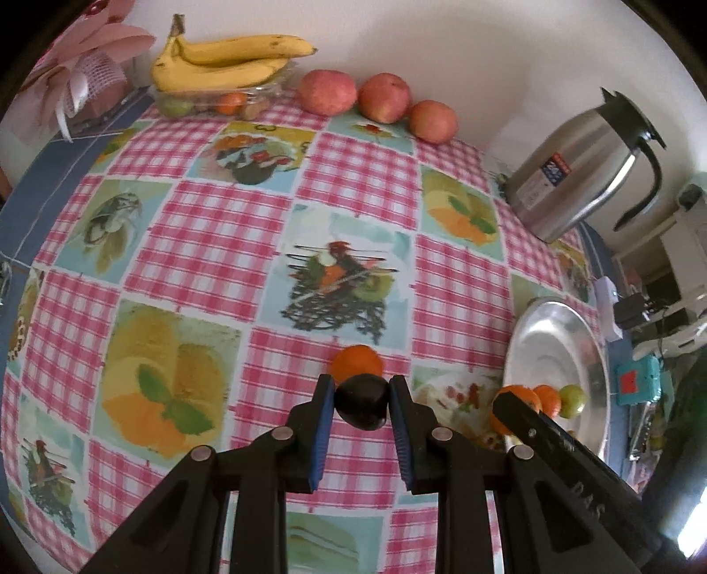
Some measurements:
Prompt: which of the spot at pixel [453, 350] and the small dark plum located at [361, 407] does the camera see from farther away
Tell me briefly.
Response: Probably the spot at pixel [453, 350].

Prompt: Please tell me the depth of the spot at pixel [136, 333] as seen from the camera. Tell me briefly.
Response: About 0.155 m.

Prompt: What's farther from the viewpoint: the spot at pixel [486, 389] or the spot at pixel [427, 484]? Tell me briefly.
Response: I think the spot at pixel [486, 389].

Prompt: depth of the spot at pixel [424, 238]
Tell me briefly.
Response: That's 0.261 m.

